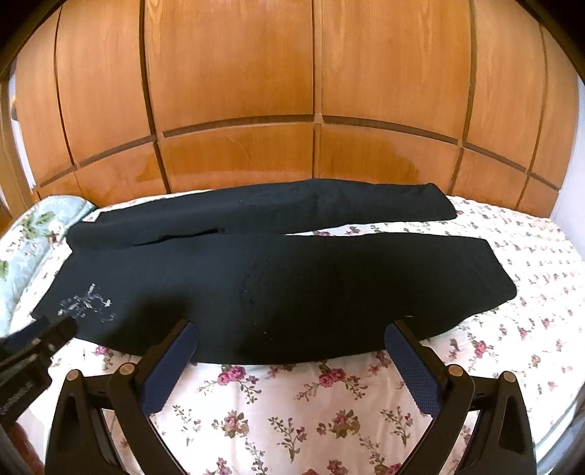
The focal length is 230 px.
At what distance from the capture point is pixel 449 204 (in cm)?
39.8

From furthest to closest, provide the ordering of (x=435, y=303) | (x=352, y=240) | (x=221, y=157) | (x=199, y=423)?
(x=221, y=157), (x=352, y=240), (x=435, y=303), (x=199, y=423)

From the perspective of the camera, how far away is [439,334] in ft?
0.691

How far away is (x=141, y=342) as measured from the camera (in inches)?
8.26

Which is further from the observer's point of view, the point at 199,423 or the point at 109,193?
the point at 109,193

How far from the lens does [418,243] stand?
1.035 feet

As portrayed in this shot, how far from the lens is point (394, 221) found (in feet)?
1.217

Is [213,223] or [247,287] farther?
[213,223]

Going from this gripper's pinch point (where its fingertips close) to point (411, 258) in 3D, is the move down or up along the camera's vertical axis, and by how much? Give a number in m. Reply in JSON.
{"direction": "up", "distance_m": 0.030}

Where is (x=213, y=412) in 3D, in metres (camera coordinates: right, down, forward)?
(-0.073, 0.148, 0.162)

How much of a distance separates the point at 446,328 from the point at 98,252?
59.3 cm

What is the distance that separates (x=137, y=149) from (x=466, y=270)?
0.760 m

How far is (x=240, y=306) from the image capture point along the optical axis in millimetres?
250

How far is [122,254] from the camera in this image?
0.320 meters

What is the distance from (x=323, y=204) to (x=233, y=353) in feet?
0.844

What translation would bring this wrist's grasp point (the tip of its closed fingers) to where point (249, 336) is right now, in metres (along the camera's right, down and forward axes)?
(-0.045, 0.051, 0.094)

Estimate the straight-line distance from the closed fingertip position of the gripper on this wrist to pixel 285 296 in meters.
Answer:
0.129

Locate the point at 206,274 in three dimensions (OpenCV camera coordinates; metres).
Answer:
(-0.114, 0.028, 0.284)

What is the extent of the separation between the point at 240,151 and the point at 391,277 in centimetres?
40.9

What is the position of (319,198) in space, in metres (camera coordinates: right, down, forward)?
(0.046, -0.091, 0.359)

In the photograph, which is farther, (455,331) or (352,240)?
(352,240)

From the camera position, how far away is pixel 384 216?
1.216ft

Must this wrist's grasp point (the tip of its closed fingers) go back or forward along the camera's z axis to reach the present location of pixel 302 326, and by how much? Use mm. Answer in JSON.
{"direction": "forward", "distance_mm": 101}

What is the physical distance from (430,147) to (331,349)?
511 mm

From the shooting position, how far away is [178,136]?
0.432m

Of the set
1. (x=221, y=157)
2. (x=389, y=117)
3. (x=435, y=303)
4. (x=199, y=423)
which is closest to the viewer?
(x=199, y=423)

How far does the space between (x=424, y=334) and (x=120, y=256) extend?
479 millimetres
